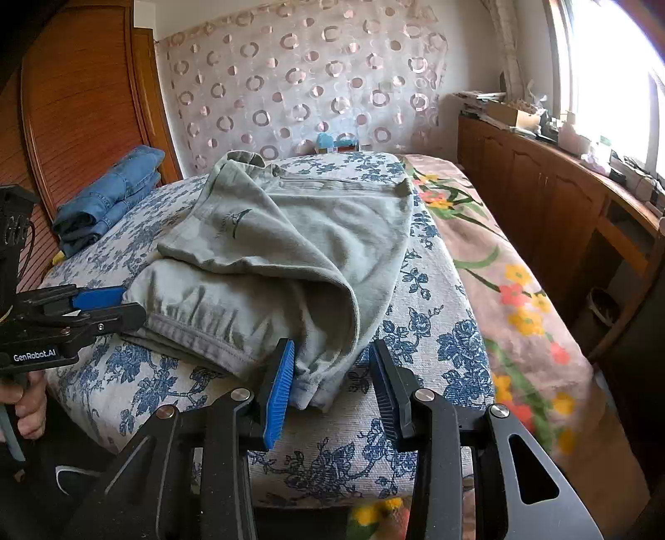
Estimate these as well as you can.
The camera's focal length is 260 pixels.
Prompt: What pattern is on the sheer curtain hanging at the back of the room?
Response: It has a pattern of rings.

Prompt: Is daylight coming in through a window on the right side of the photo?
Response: Yes, it is.

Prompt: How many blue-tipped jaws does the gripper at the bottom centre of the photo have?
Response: Two jaws

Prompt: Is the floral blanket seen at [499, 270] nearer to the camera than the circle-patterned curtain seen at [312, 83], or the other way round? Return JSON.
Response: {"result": "floral blanket"}

